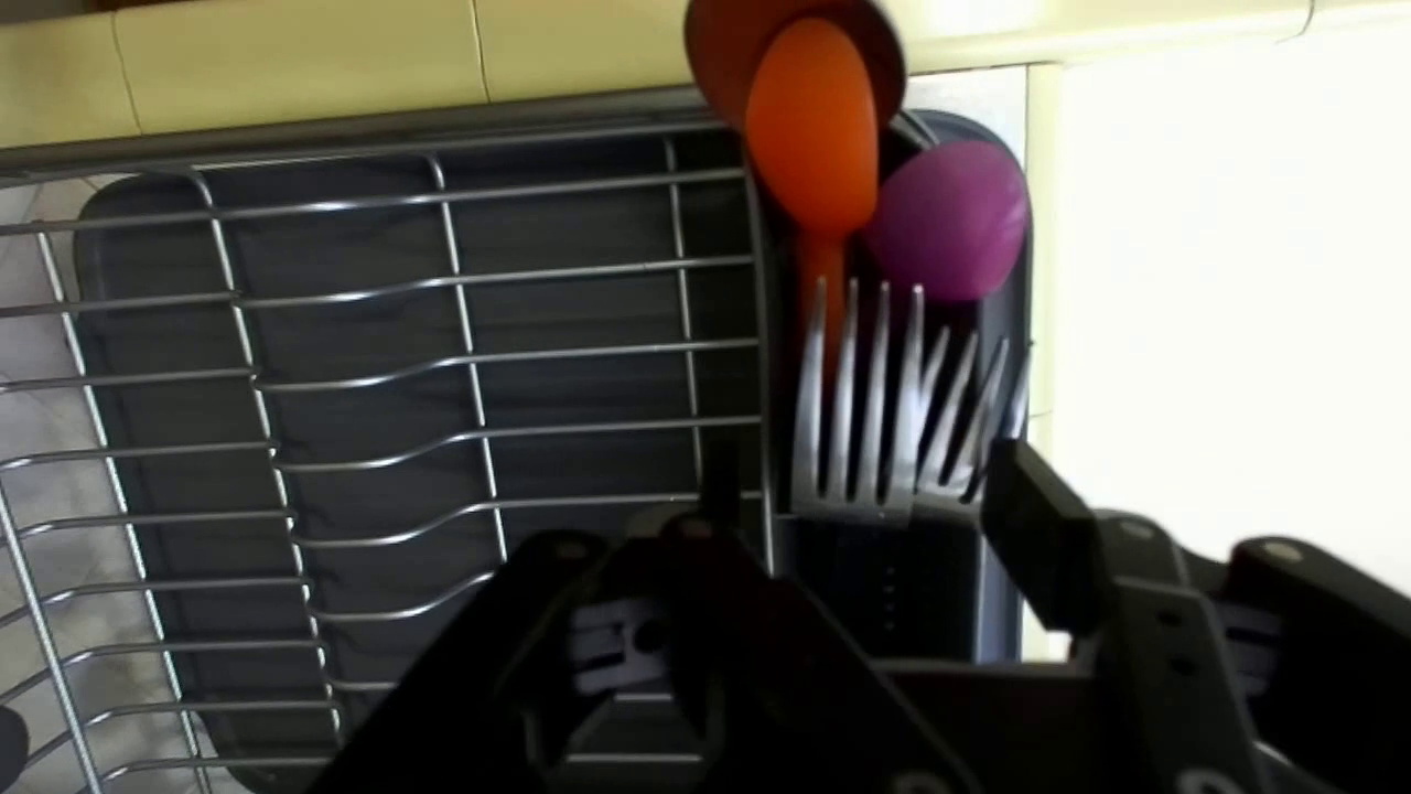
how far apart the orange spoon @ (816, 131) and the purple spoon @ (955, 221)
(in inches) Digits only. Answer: 1.3
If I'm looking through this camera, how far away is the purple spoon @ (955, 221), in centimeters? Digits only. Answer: 16.7
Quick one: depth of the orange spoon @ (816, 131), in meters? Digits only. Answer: 0.162
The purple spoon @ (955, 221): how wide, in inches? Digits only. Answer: 1.2
